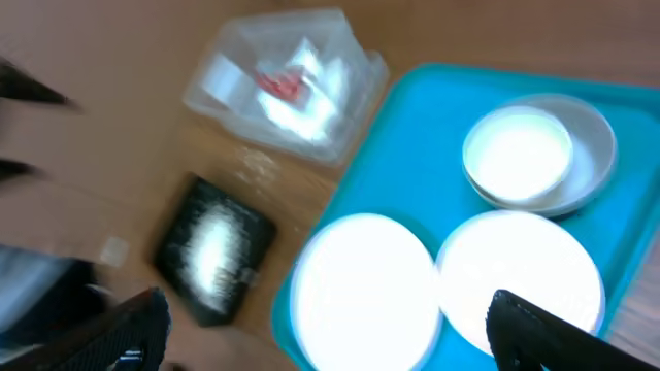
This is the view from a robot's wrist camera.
Edge to edge, how wide is the small white bowl near <517, 144>? Use centimetres. Leave out the unit.
Answer: 7.9
Of the teal tray near <404, 181> and the small white bowl near <517, 144>, which one is farther from the camera?
Answer: teal tray
